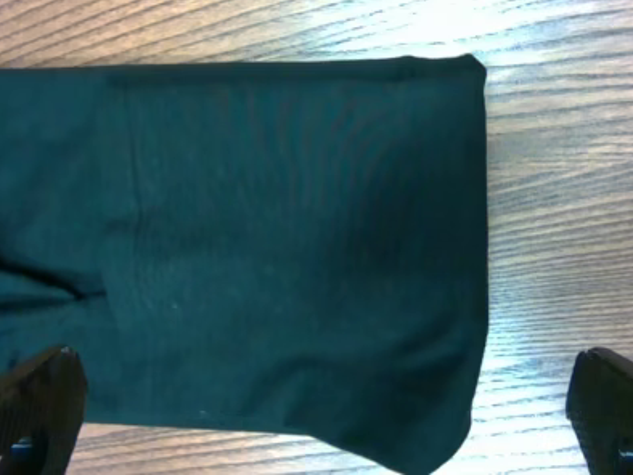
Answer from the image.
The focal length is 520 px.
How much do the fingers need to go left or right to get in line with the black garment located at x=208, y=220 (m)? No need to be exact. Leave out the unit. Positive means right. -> -0.06
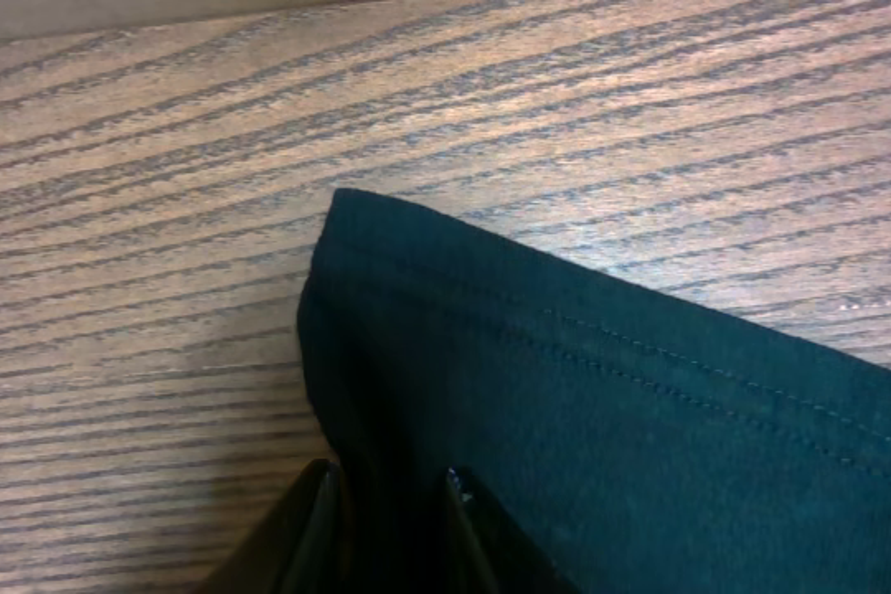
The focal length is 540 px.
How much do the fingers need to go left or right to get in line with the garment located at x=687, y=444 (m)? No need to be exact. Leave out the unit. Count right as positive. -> 0.06
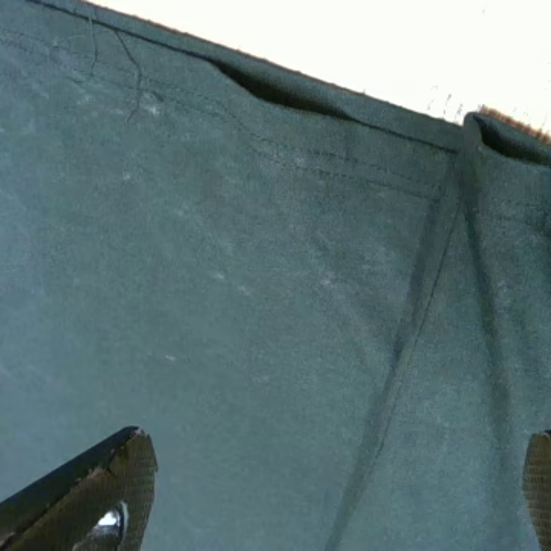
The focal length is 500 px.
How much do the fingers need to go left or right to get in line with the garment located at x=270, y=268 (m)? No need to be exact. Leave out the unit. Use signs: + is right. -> -0.03
